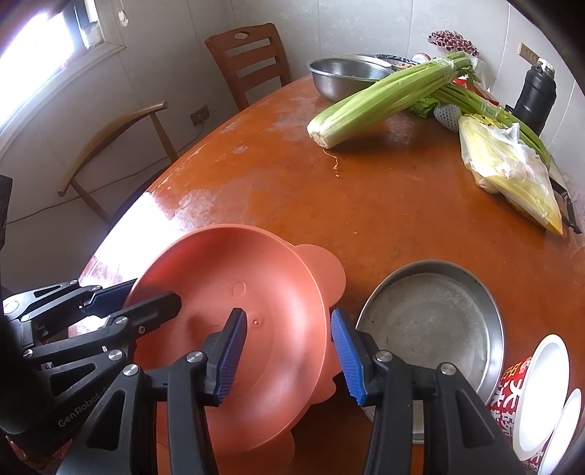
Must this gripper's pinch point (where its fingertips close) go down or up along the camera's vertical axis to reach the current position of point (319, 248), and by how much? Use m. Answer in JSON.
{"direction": "up", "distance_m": 0.041}

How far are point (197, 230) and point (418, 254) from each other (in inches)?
7.15

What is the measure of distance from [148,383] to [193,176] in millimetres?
245

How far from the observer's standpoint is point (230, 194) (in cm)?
22.4

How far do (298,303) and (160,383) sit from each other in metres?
0.095

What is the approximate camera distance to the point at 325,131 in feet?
0.721

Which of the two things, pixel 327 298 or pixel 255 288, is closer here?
pixel 327 298

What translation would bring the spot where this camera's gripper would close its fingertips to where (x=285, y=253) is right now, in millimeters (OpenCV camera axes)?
(-4, -38, 15)

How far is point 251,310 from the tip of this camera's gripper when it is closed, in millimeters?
33

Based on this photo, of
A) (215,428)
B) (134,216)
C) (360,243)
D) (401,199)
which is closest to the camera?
(215,428)

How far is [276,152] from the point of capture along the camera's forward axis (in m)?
0.253

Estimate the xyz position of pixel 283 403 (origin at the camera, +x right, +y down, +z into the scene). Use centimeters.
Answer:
(-0.3, 8.4, 10.7)

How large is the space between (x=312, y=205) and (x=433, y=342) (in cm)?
16.1

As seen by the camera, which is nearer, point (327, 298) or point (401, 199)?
point (327, 298)

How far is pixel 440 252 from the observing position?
0.175 meters

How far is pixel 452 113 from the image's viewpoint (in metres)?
0.250

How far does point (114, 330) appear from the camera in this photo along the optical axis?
8.1 centimetres

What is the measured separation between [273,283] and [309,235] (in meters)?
0.064

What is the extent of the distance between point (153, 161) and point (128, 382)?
39.17 inches

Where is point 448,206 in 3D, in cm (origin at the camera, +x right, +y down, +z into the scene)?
(17.5, -5.4, 19.9)

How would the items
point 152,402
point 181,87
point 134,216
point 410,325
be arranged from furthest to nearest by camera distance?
point 181,87, point 134,216, point 410,325, point 152,402

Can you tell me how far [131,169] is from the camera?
27.44 inches

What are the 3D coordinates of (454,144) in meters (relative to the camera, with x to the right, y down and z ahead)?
(0.267, -0.182, 0.258)

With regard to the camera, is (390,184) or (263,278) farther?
(390,184)

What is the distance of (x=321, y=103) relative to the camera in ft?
1.045

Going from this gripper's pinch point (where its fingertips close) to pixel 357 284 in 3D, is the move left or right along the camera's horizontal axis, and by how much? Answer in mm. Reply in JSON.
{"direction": "right", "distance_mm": 52}

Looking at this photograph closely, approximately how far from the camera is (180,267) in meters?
0.149
